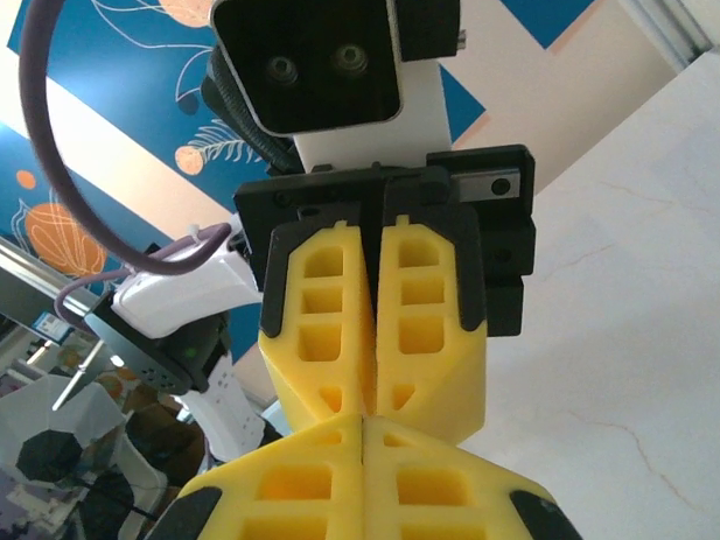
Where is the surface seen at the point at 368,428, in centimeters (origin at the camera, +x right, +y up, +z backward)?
(0.1, -2.8, -8.1)

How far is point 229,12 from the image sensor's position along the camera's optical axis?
11.0 centimetres

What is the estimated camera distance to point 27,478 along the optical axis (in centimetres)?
215.5

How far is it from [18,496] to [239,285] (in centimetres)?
291.5

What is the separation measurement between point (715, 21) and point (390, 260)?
65.7 cm

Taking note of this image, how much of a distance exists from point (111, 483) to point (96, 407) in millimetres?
506

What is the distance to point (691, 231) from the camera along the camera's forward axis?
0.419 meters

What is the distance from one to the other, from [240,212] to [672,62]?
0.725 meters

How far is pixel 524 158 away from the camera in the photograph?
5.82 inches

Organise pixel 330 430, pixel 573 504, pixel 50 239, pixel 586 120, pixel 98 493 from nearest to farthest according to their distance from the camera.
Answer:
1. pixel 330 430
2. pixel 573 504
3. pixel 586 120
4. pixel 50 239
5. pixel 98 493

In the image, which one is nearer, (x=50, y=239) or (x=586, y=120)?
(x=586, y=120)

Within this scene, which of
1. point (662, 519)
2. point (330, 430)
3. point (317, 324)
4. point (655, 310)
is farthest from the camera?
point (655, 310)

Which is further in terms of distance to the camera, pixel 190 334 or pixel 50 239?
pixel 50 239

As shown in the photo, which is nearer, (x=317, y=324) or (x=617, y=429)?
(x=317, y=324)

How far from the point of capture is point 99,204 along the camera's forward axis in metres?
0.837

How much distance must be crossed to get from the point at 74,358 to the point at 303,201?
428.9 centimetres

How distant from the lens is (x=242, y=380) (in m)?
1.019

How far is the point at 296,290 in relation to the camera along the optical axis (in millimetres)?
119

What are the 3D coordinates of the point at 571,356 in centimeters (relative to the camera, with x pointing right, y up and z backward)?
(20.4, -8.4, -44.1)

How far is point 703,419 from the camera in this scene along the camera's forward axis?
1.030 feet

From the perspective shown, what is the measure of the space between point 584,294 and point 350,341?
17.38 inches

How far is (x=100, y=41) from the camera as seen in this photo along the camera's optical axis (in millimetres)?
688

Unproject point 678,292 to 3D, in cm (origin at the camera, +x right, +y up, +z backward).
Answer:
(27.3, -1.9, -38.9)
